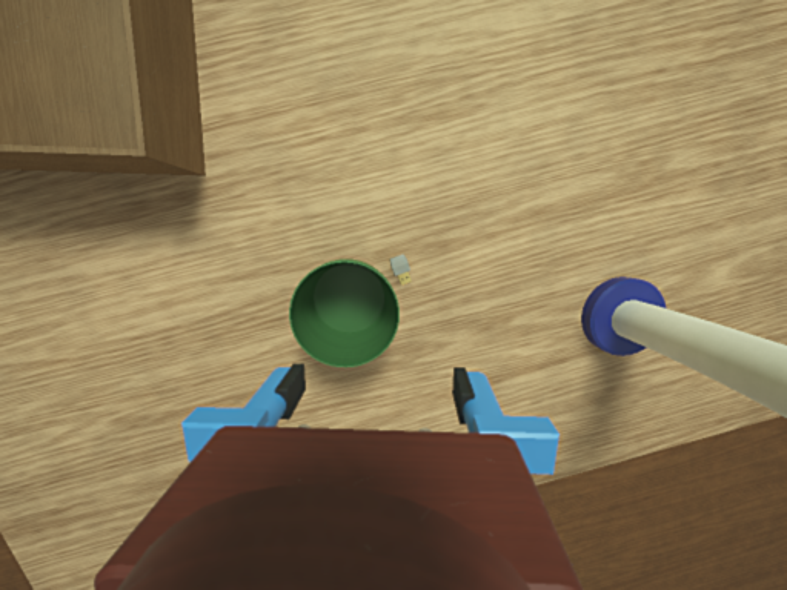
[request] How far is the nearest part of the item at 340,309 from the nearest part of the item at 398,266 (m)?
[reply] 0.014
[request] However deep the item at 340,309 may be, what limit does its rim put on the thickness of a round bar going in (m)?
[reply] 0.093
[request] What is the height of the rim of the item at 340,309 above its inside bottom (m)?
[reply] 0.075
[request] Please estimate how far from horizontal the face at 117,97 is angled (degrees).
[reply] 0
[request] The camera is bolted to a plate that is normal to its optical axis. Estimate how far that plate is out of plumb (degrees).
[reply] 78
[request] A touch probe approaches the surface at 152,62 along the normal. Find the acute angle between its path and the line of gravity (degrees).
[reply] 90
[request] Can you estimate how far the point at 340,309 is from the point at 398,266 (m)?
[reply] 0.079
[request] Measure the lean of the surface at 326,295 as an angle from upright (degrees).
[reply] 90
